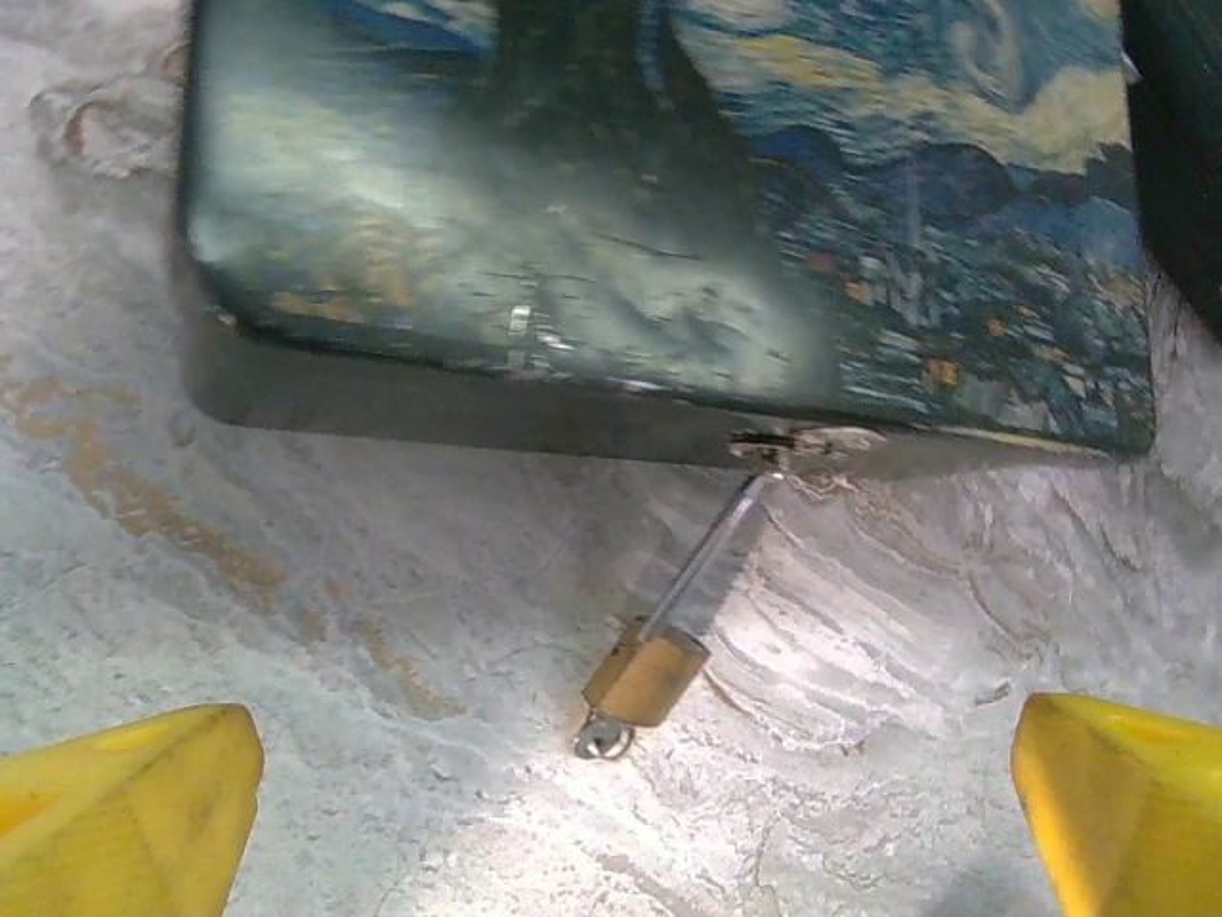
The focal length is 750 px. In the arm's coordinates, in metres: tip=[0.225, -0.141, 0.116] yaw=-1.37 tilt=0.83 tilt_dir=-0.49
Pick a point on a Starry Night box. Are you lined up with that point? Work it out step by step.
Starry Night box: at (659, 230)
Spot straight below the gripper: (373, 656)
Offset right in the picture ≈ 0.020 m
Offset up in the picture ≈ 0.079 m
Picture right, in the arm's axes = (cos(yaw), sin(yaw)) = (cos(-1.37), sin(-1.37)) = (0.199, -0.980)
Picture up, in the arm's axes = (-sin(yaw), cos(yaw)) = (0.980, 0.199)
Move = offset right · picture right + offset up · picture up = 0.020 · (0.199, -0.980) + 0.079 · (0.980, 0.199) = (0.081, -0.004) m
New position = tip + move = (0.225, -0.141) + (0.081, -0.004) = (0.306, -0.145) m
Distance to move = √(0.081² + (-0.004)²) = 0.081 m
Lined up (within 0.02 m)? 0.081 ≥ 0.02, so no
